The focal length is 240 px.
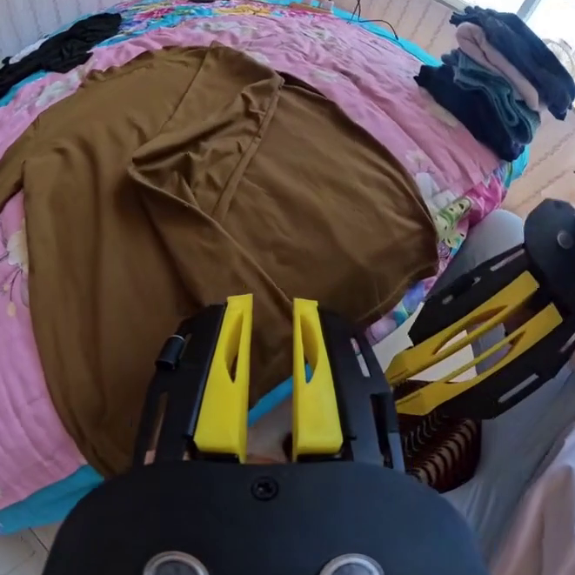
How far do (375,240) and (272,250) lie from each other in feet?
0.410

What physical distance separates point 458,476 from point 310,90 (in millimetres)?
643

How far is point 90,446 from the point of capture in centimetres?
15.4

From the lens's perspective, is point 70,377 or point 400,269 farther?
point 400,269

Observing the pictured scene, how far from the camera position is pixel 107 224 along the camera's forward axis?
0.206m

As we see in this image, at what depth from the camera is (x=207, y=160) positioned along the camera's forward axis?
0.254m

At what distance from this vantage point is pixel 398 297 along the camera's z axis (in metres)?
0.314

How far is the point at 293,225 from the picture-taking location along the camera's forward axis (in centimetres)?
25.2

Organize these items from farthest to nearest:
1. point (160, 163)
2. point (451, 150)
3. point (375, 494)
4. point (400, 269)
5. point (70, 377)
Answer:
point (451, 150) → point (400, 269) → point (160, 163) → point (70, 377) → point (375, 494)

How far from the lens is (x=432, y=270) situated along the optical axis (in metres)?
0.327

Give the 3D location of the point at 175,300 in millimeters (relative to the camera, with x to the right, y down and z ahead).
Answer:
(-102, 11, 208)

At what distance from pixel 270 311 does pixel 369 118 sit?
1.204ft

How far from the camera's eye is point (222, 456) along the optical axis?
0.057m

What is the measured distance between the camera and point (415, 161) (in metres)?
0.335

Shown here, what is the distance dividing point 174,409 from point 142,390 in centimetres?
16.3

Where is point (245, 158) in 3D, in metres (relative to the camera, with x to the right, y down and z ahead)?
(-0.048, -0.154, 0.266)

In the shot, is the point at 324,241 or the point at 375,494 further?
the point at 324,241

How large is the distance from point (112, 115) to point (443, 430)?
720 millimetres

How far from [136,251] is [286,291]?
0.505ft

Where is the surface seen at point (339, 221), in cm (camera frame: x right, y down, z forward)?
(5.9, -7.4, 26.6)

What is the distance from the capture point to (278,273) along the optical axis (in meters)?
0.239

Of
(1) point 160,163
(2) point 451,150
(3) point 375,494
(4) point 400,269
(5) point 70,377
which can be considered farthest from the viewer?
(2) point 451,150

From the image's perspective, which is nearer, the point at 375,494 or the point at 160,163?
the point at 375,494
